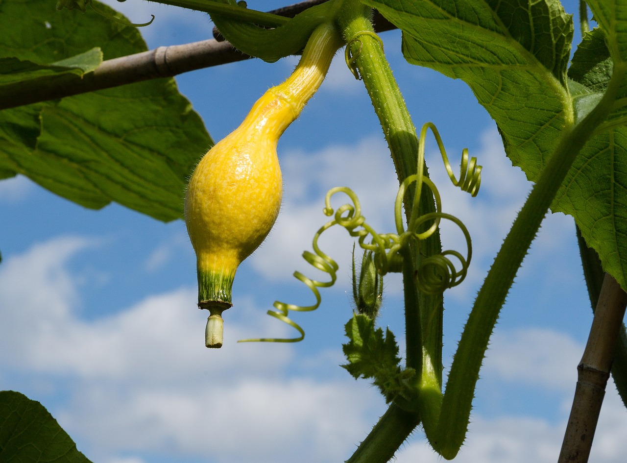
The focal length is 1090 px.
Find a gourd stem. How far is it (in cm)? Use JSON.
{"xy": [310, 67], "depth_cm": 35.8}
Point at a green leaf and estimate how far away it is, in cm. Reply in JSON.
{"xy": [376, 358], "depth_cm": 33.0}
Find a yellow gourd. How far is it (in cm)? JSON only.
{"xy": [248, 182], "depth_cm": 31.8}
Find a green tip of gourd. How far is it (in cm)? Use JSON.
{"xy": [214, 303], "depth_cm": 31.8}
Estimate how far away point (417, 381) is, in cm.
32.5
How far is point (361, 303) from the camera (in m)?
0.363
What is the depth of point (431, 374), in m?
0.328
